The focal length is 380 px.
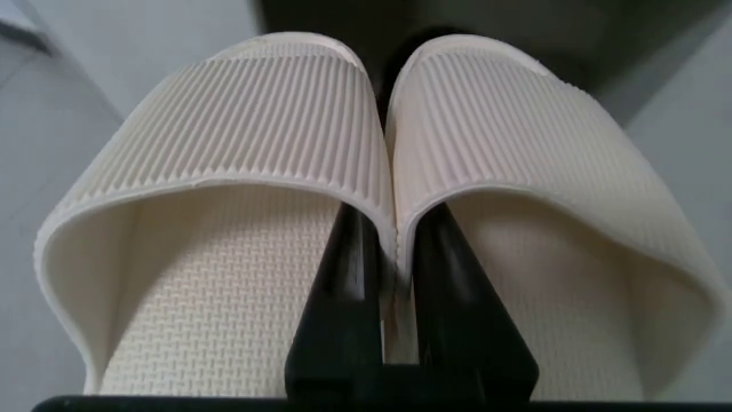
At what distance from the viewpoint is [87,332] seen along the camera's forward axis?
4.45 inches

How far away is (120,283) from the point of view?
0.126 m

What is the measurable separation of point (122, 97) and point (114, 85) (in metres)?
0.019

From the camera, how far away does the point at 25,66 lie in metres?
1.090

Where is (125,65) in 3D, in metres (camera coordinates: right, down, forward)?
(-0.253, -0.147, 0.398)

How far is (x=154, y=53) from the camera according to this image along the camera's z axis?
0.361 m

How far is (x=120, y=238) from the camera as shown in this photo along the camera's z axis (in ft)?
0.402

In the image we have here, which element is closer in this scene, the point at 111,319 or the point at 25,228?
the point at 111,319

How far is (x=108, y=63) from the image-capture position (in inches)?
15.96

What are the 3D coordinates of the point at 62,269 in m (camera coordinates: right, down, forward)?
(-0.085, 0.018, 0.106)

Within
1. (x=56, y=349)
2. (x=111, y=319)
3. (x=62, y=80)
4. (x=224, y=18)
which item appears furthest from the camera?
(x=62, y=80)

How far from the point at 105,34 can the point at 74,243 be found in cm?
35.7

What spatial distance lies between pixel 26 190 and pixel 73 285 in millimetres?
1072

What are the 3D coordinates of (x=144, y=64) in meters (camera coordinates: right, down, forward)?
(-0.224, -0.143, 0.384)

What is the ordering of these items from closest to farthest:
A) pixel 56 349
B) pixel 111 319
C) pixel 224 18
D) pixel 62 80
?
pixel 111 319 → pixel 224 18 → pixel 56 349 → pixel 62 80

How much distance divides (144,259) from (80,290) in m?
0.020

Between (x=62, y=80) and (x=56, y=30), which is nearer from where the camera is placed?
(x=56, y=30)

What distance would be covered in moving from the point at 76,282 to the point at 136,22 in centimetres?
31.4

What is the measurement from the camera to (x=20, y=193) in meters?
0.896

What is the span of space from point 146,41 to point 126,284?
31.3cm

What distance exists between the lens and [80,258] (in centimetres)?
11.1

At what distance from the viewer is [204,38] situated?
0.320 m

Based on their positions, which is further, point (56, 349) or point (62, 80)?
point (62, 80)
